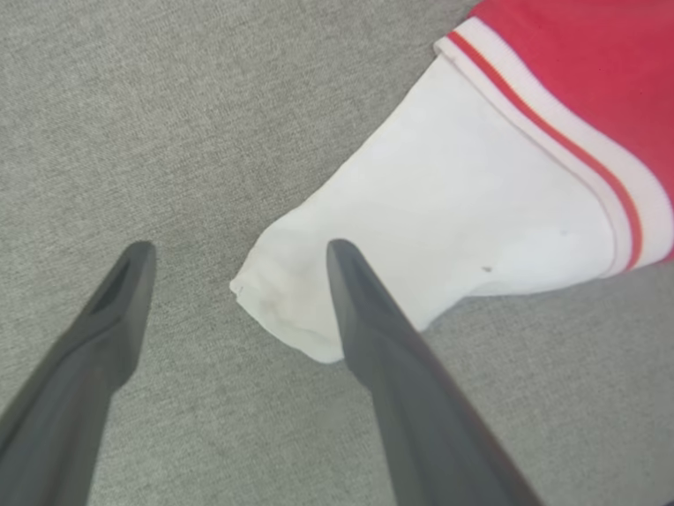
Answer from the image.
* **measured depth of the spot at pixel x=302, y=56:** 17.1 cm
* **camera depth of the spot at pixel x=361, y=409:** 17.8 cm
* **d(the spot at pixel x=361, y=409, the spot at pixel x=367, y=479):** 2.9 cm
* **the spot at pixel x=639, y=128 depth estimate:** 17.0 cm
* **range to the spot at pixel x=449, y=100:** 17.3 cm
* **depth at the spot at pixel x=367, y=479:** 18.1 cm
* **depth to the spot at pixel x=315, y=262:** 16.4 cm
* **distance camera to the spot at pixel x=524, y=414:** 19.2 cm
